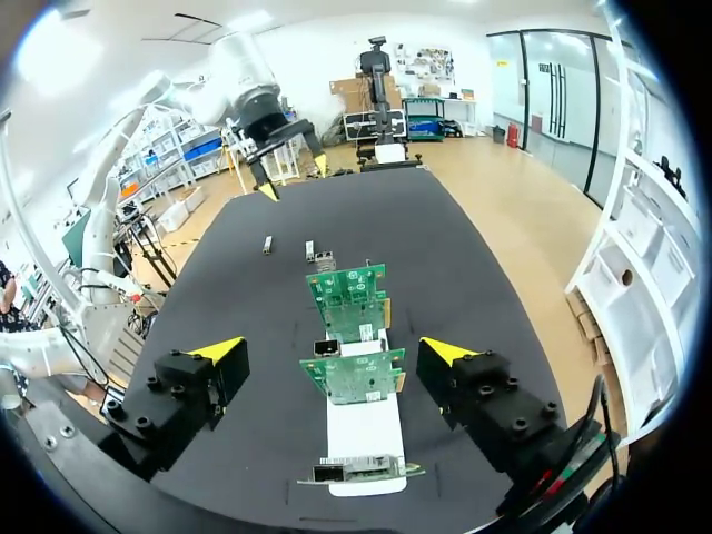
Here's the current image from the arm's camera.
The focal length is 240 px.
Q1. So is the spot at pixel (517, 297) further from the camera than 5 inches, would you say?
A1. Yes.

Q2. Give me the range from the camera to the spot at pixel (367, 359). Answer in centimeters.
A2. The depth is 13.4 centimeters.

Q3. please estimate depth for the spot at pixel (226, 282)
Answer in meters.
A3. Roughly 0.424 meters.

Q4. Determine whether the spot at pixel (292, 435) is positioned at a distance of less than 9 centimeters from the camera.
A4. No.

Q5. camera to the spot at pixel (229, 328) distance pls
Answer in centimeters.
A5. Somewhere near 33.8 centimeters.

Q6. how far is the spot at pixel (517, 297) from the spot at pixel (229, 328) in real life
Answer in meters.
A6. Estimated: 0.459 meters.

